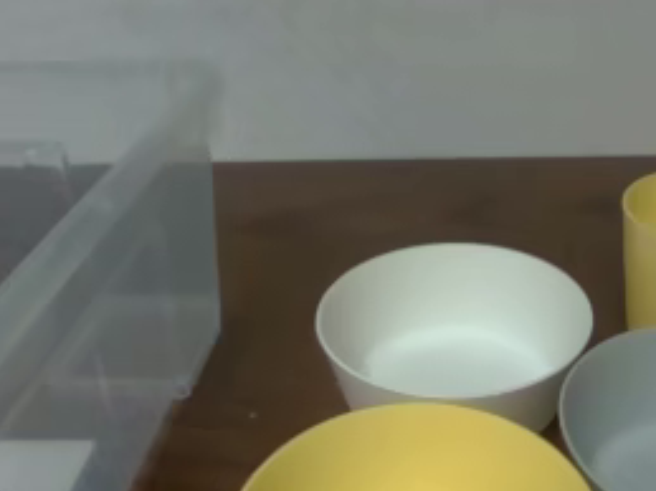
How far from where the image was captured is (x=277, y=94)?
0.61m

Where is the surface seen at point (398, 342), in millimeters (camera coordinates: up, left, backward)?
(-48, -36, -398)

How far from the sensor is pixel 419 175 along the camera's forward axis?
0.59 meters

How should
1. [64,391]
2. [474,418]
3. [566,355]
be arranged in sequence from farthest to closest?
1. [566,355]
2. [474,418]
3. [64,391]

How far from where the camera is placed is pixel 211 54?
0.60m

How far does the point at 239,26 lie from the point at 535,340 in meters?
0.33

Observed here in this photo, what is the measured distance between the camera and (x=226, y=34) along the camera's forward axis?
1.941ft

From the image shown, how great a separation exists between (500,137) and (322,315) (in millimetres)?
307

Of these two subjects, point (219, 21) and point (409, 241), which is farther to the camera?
point (219, 21)

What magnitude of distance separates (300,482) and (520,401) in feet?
0.29

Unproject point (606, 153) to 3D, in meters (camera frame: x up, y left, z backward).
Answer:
(0.069, -0.210, -0.602)

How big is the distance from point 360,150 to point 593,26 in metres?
0.19

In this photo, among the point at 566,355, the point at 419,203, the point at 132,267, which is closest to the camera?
the point at 132,267

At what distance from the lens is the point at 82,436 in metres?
0.30

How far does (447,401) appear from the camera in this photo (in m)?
0.30

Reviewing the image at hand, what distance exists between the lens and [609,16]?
555mm

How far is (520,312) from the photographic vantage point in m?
0.39

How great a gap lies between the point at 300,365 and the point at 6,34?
0.36m

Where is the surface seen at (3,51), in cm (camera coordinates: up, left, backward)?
(13.9, 23.2, -62.1)

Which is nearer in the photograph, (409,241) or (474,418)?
(474,418)

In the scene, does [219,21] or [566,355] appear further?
[219,21]

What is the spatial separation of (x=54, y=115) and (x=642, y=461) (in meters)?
0.31

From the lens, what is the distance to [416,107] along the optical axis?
1.978ft
